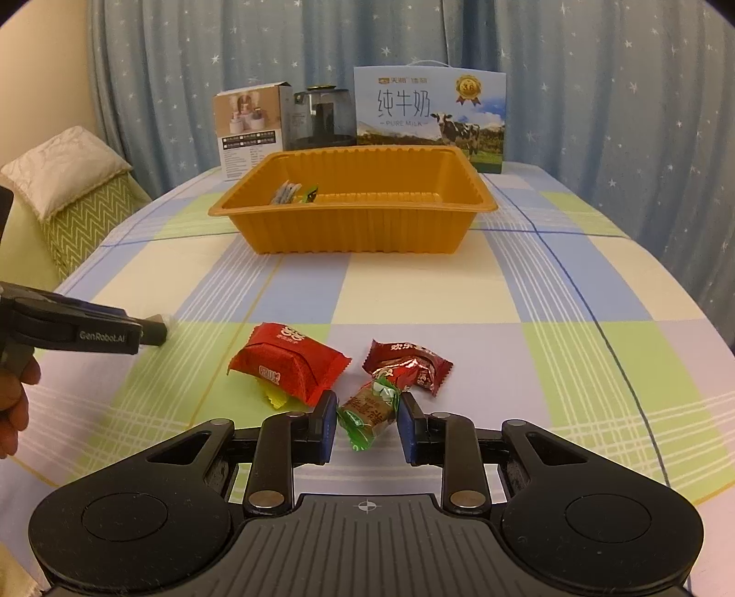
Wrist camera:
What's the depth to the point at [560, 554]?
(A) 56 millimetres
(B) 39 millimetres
(B)
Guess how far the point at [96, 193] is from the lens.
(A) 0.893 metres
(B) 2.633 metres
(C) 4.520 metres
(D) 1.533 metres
(A)
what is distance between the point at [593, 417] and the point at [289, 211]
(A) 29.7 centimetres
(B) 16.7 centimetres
(A)
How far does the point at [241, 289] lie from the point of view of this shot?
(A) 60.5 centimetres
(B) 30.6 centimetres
(B)
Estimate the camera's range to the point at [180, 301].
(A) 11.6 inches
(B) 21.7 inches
(A)
